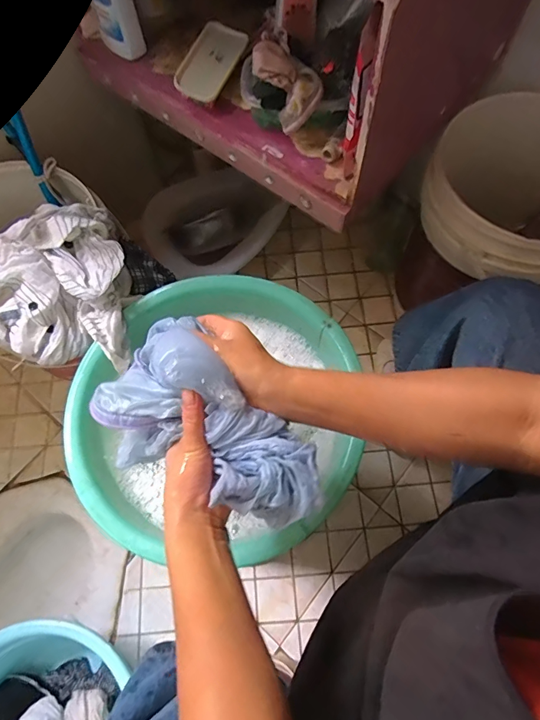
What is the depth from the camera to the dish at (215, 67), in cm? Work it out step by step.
Edges: (229, 27), (188, 98)
Physical size across the line of sight ≈ 12.2 cm
Size in pixels = √((229 − 188)² + (98 − 27)²) = 82 px
Focal length ≈ 420 px
Distance from the camera = focal length × physical size ÷ size in pixels = 420 × 12.2 ÷ 82 = 62.5 cm
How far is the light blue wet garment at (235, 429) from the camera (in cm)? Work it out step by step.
Edges: (147, 333), (313, 510)
Physical size across the line of sight ≈ 20.5 cm
Size in pixels = √((313 − 147)² + (510 − 333)²) = 243 px
Distance from the camera = focal length × physical size ÷ size in pixels = 420 × 20.5 ÷ 243 = 35.4 cm
